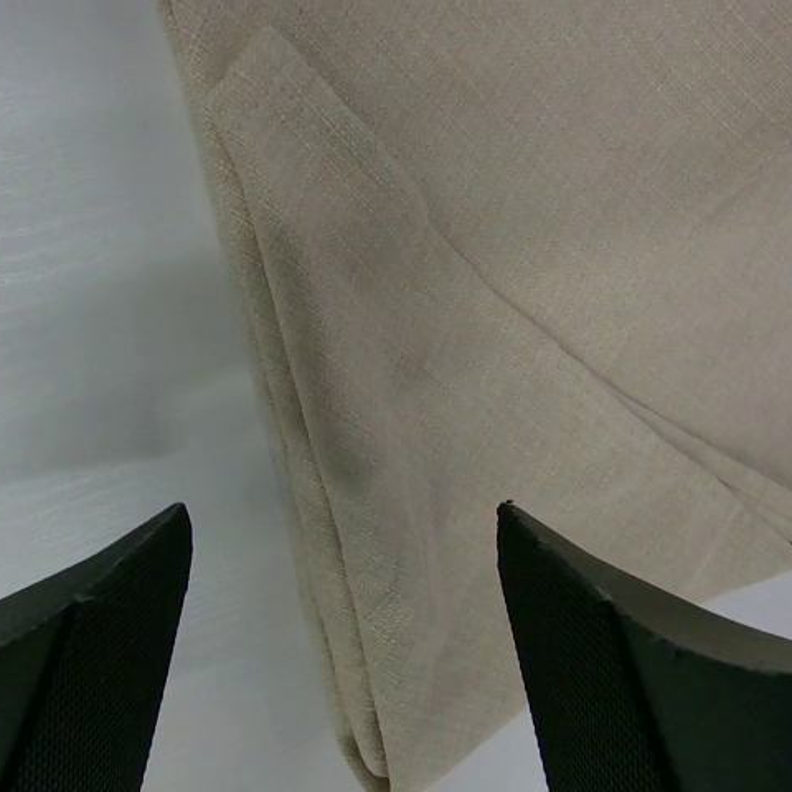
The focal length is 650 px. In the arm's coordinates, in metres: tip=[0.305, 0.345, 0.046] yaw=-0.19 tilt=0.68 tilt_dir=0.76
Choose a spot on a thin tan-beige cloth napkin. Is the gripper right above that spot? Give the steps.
Thin tan-beige cloth napkin: pixel (551, 246)
Going straight down, the gripper lands at: (295, 448)
Gap right in the image ~ 0.082 m
Gap up in the image ~ 0.048 m
Image right, in the arm's axes = (cos(yaw), sin(yaw)) = (cos(-0.19), sin(-0.19)) = (0.982, -0.189)
Image up, in the arm's axes = (-sin(yaw), cos(yaw)) = (0.189, 0.982)
Move = gap right * image right + gap up * image up = 0.082 * (0.982, -0.189) + 0.048 * (0.189, 0.982) = (0.090, 0.032) m
Target = tip + move = (0.305, 0.345) + (0.090, 0.032) = (0.395, 0.377) m
Distance to move = sqrt(0.090**2 + 0.032**2) = 0.096 m
Lined up (within 0.02 m)? 0.096 >= 0.02, so no
